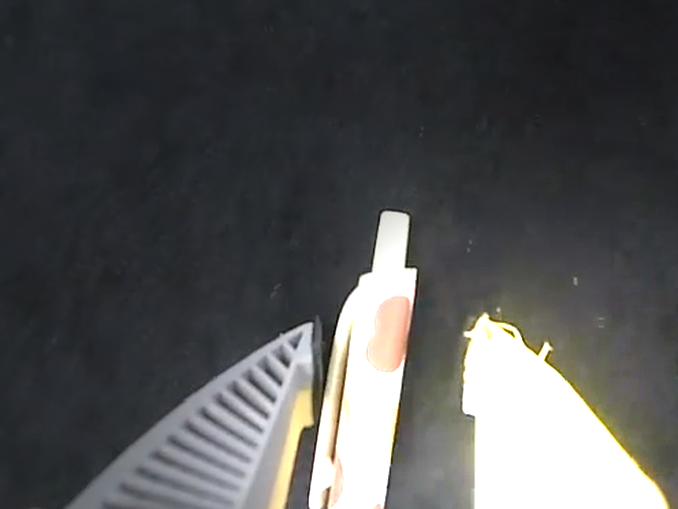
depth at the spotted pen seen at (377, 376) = 12.7 cm
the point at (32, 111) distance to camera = 13.0 cm
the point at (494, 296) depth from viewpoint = 13.4 cm
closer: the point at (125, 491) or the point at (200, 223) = The point at (125, 491)
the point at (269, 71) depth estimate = 13.0 cm
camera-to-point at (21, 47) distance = 12.9 cm
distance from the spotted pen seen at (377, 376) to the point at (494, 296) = 3.1 cm
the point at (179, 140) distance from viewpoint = 13.1 cm
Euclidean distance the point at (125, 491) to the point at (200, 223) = 5.9 cm
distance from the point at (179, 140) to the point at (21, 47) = 3.7 cm
